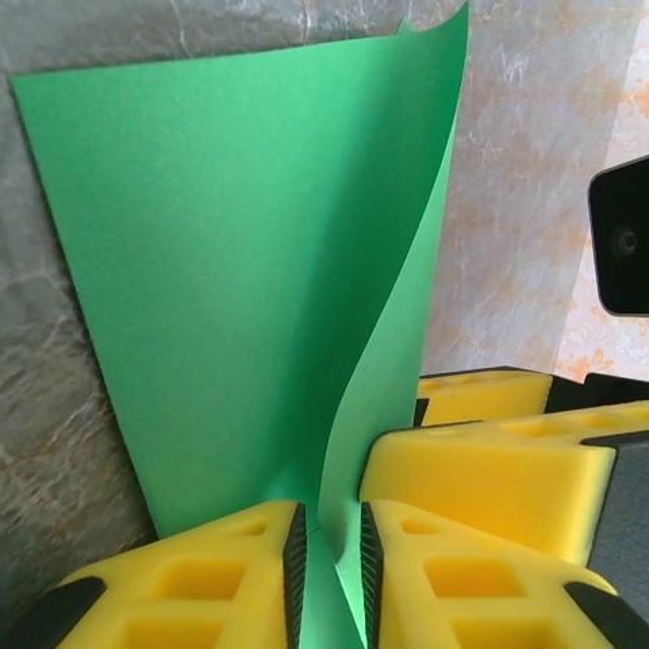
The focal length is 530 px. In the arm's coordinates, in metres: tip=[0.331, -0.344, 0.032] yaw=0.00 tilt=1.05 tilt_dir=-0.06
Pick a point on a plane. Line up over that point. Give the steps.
Plane: at (238, 244)
Going straight down, the gripper lands at: (331, 522)
Offset right in the picture ≈ 0.001 m
Offset up in the picture ≈ 0.049 m
Picture right, in the arm's axes = (cos(yaw), sin(yaw)) = (cos(0.00), sin(0.00)) = (1.000, 0.000)
Picture up, in the arm's axes = (-sin(yaw), cos(yaw)) = (0.000, 1.000)
Move = offset right * picture right + offset up * picture up = 0.001 * (1.000, 0.000) + 0.049 * (0.000, 1.000) = (0.001, 0.049) m
New position = tip + move = (0.331, -0.344) + (0.001, 0.049) = (0.332, -0.295) m
Distance to move = sqrt(0.001^2 + 0.049^2) = 0.049 m
Lined up to begin with (within 0.02 m)? 0.049 >= 0.02, so no
